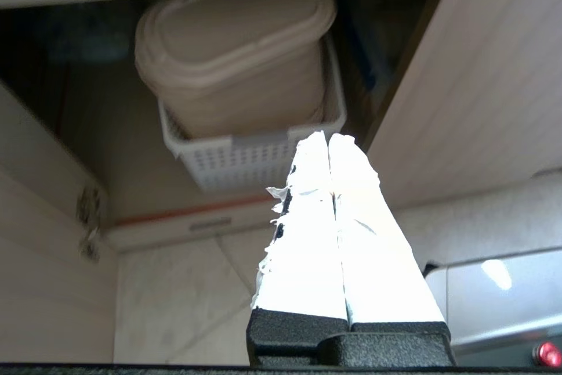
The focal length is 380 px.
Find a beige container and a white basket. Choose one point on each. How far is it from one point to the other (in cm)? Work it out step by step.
Beige container: pixel (229, 65), depth ≈ 43.3 cm
White basket: pixel (232, 162), depth ≈ 59.7 cm
Gap across the image ≈ 11.0 cm
Depth gap = 59.7 - 43.3 = 16.4 cm
Distance = sqrt(gap across the image^2 + depth gap^2) = sqrt(11.0^2 + 16.4^2) = 19.7 cm
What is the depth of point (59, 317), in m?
0.46
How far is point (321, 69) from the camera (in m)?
0.56
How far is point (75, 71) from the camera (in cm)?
82.4
